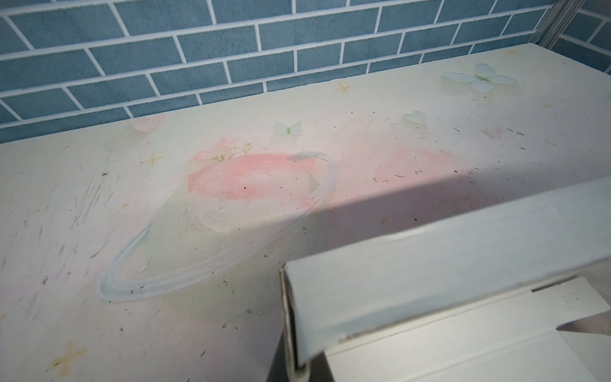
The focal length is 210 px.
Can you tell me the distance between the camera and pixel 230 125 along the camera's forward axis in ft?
1.122

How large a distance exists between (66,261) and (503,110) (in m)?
0.605

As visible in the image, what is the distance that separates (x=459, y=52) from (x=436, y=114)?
275 millimetres

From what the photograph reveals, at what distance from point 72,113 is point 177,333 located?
425mm

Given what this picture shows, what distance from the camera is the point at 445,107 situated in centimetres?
34.8

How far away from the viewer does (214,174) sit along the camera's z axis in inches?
11.09

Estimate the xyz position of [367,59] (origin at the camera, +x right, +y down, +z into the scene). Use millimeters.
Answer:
(143, -285, 438)

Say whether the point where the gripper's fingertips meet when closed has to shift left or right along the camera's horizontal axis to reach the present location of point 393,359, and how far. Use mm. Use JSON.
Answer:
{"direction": "right", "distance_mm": 73}

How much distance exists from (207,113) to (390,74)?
35.3 cm

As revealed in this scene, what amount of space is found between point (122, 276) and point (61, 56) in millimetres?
337

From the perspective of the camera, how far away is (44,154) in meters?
0.322

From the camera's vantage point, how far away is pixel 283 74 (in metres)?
0.417

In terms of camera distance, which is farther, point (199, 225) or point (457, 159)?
point (457, 159)

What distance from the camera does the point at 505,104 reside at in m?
0.347

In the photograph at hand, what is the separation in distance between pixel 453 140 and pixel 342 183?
0.586 ft

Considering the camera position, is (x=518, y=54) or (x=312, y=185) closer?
(x=312, y=185)

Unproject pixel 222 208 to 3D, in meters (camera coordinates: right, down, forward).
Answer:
(-0.087, 0.000, 0.250)

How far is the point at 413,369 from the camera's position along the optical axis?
0.156m

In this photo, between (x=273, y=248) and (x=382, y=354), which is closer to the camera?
(x=382, y=354)

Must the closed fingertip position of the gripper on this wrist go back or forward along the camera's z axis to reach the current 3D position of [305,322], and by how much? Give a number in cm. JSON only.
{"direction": "back", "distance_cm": 2.7}

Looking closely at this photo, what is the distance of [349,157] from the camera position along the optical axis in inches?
11.42

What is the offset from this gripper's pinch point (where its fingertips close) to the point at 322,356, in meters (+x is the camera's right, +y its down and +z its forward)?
(0.010, -0.004, -0.020)

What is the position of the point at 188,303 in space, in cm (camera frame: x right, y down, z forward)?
(-9.7, 7.9, 19.1)

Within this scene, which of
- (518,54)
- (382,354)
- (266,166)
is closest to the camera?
(382,354)

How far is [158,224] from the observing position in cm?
24.0

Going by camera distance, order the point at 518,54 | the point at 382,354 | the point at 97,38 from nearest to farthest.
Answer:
the point at 382,354
the point at 97,38
the point at 518,54

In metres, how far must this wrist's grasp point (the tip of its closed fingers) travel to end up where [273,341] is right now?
0.092
